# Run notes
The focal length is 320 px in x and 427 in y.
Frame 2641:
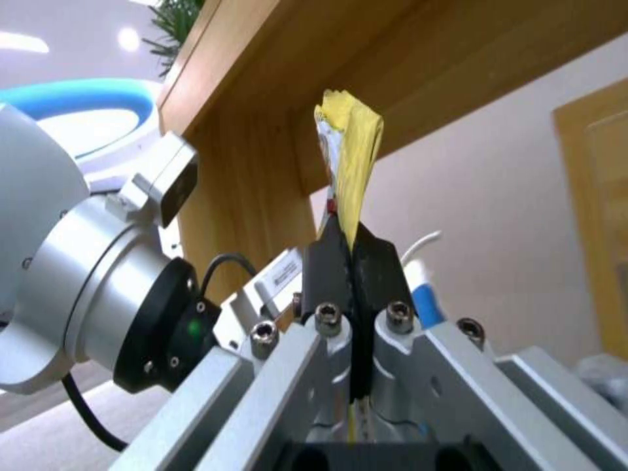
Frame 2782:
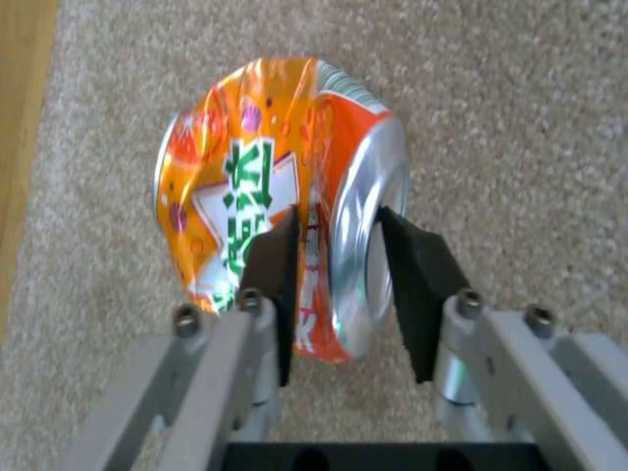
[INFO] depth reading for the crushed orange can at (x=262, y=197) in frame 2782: 13.3cm.
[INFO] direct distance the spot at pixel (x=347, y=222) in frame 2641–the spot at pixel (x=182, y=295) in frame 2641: 12.5cm.
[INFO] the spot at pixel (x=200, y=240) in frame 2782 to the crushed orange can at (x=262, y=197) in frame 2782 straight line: 3.4cm.
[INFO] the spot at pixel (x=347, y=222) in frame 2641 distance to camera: 13.6cm.
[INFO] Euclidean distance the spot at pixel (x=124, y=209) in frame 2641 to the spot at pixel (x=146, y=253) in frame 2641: 2.6cm.
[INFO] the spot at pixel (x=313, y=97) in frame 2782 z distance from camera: 13.1cm.
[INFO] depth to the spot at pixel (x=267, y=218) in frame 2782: 13.2cm.
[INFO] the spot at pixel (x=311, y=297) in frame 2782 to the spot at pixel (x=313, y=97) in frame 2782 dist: 6.2cm.
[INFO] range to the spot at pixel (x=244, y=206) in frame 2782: 13.6cm.
